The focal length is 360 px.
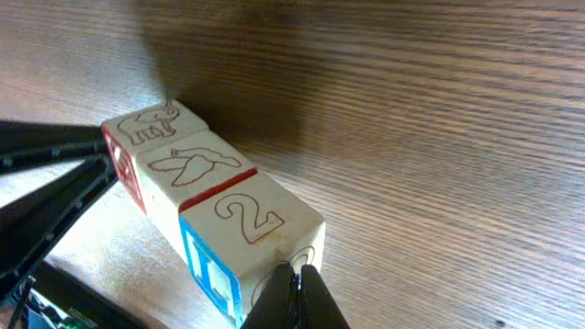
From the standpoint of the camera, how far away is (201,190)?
0.110m

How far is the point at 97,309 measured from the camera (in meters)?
0.383

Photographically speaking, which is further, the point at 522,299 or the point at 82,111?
the point at 82,111

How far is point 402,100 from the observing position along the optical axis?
101mm

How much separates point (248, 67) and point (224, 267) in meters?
0.068

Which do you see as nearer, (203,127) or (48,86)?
(203,127)

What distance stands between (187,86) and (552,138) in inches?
4.90

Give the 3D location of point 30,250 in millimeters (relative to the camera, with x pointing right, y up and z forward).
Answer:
(-98, -32, 133)

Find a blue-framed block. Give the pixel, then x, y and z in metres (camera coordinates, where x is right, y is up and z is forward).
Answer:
(244,218), at (-0.014, -0.015, 0.102)

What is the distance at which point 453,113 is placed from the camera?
3.75 inches

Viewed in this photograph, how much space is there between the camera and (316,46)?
0.106 m

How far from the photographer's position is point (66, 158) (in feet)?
0.433

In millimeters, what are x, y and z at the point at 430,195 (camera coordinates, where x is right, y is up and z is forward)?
(44, -10, 112)

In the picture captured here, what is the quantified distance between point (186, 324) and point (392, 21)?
280 mm

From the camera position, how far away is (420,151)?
10.6 cm

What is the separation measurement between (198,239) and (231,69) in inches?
2.46

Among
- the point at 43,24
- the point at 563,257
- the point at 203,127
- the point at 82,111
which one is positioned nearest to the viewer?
the point at 563,257

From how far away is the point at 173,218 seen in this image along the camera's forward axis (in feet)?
0.355
